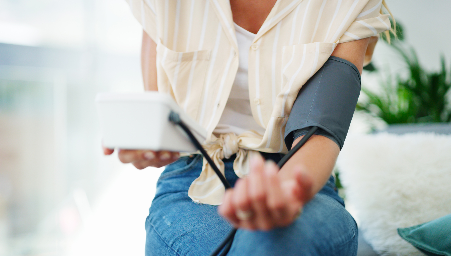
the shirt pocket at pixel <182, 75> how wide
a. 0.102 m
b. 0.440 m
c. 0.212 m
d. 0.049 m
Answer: a. 0.102 m
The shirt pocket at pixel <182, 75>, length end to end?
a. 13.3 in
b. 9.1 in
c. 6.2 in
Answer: c. 6.2 in
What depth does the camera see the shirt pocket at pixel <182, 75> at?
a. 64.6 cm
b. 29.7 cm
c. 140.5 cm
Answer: a. 64.6 cm
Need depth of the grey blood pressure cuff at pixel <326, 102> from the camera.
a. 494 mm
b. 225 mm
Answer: a. 494 mm
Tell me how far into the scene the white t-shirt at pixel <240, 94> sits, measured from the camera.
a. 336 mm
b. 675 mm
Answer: b. 675 mm
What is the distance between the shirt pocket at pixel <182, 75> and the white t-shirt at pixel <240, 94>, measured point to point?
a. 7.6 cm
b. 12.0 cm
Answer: b. 12.0 cm
